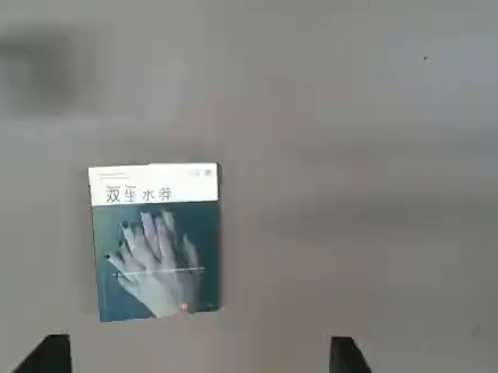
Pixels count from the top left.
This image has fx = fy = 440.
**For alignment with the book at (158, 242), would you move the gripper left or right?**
left

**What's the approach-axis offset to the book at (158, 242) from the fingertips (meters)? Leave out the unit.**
0.426

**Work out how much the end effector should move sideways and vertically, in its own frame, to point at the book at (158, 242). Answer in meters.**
0.090 left, then 0.060 down

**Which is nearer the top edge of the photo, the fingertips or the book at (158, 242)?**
the book at (158, 242)

